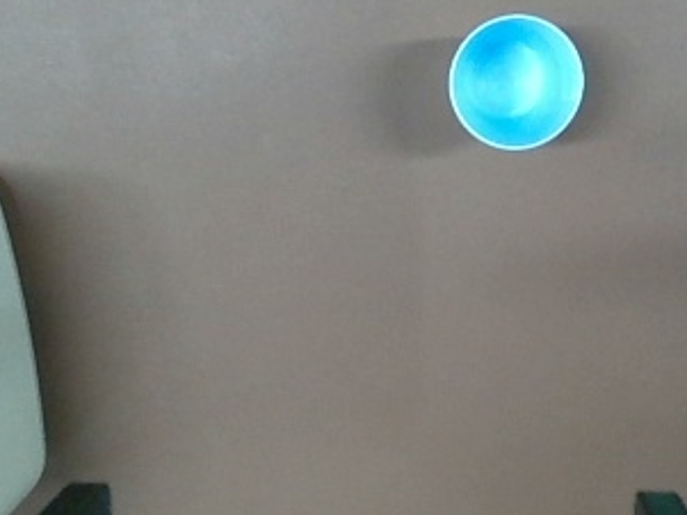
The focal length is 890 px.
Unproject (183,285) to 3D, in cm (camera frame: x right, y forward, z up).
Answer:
(-10.9, 62.8, -1.9)

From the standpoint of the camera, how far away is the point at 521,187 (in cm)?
59.0

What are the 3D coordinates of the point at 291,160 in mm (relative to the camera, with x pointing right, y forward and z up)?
(-34, 601, 66)

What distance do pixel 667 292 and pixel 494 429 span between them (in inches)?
6.12

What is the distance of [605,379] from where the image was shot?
2.010 ft

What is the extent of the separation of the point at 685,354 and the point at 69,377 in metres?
0.43

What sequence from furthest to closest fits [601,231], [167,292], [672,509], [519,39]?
1. [167,292]
2. [601,231]
3. [519,39]
4. [672,509]

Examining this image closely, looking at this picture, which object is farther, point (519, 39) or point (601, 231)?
point (601, 231)

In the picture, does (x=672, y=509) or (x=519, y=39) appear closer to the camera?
(x=672, y=509)

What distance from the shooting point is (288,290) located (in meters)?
0.62

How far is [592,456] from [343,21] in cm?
35.0

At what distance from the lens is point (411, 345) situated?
621 millimetres

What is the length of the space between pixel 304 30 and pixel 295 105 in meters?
0.05

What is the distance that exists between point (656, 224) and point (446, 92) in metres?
0.17

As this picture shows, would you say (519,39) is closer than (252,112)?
Yes

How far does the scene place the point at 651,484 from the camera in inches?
24.67

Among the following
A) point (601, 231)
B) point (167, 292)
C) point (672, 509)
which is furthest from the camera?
point (167, 292)

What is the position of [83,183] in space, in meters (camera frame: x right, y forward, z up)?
(-0.175, 0.618, 0.051)

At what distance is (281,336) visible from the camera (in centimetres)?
62.9

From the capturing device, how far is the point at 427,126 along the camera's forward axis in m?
0.59

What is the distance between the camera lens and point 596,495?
0.63m

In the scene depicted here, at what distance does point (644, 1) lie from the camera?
1.819 ft

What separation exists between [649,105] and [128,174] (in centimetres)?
35.4
